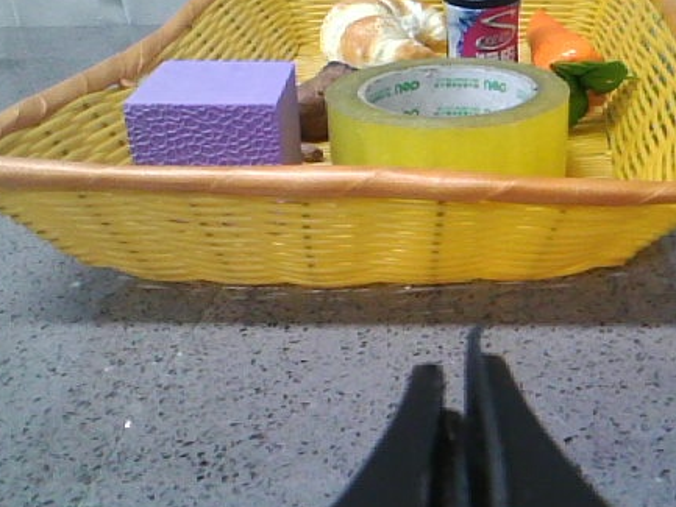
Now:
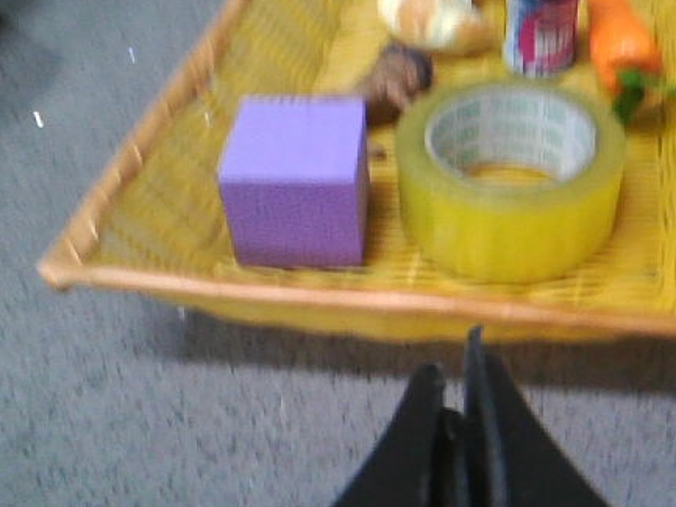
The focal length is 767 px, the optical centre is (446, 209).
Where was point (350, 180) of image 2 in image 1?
[272, 108]
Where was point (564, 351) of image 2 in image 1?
[514, 295]
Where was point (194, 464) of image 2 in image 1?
[61, 408]
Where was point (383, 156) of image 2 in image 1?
[320, 155]
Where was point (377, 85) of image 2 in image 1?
[314, 87]
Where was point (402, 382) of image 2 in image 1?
[325, 328]
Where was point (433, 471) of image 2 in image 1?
on the gripper
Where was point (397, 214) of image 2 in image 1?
hidden
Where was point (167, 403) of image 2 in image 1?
[40, 358]
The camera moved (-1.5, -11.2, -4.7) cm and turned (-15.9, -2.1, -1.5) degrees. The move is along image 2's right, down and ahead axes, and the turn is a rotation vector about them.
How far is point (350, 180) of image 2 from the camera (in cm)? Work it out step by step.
Match in image 1: (272, 108)
Lens distortion: small
With the camera's turn undone = (272, 108) rotated by (15.9, 2.1, 1.5) degrees = (295, -126)
Disparity in y = -126 - 180 = -306 px
Pixels from centre = -126 - 209 = -335 px
Depth = (focal length * move down - pixels from centre * move ahead) / disparity = (767 * (-11.2) - (-335) * (-4.7)) / (-306) = (-8590.4 - 1574.5) / (-306) = -10164.9 / (-306) = 33.2 cm
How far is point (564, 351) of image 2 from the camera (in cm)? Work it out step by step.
Match in image 1: (514, 295)
Lens distortion: small
With the camera's turn undone = (514, 295) rotated by (15.9, 2.1, 1.5) degrees = (544, 83)
Disparity in y = 83 - 351 = -268 px
Pixels from centre = 83 - 209 = -126 px
Depth = (focal length * move down - pixels from centre * move ahead) / disparity = (767 * (-11.2) - (-126) * (-4.7)) / (-268) = (-8590.4 - 592.2) / (-268) = -9182.6 / (-268) = 34.3 cm
